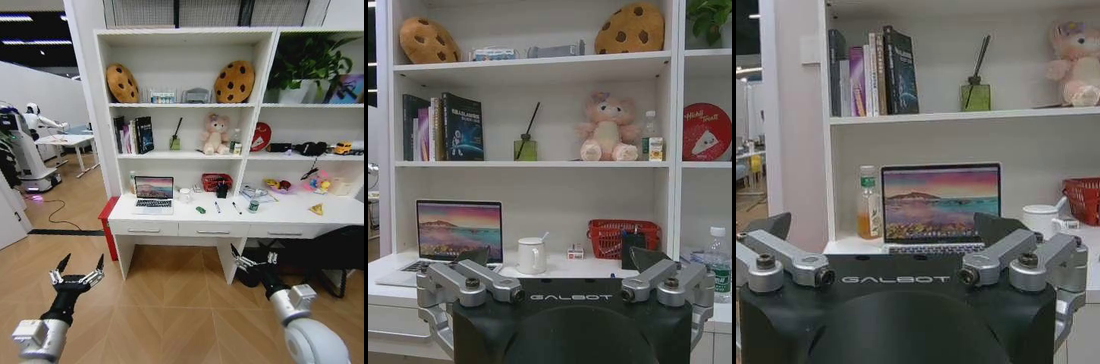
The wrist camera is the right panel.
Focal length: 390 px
check: width of the open silver laptop at (941, 202) < 0.12 m?
Options: No | Yes
Answer: No
how far away is the open silver laptop at (941, 202) from the camera in this shot
Options: 1.00 m | 0.33 m | 0.58 m | 1.73 m
Answer: 1.00 m
So how long's the open silver laptop at (941, 202)?
Options: 0.30 m | 0.52 m
Answer: 0.30 m
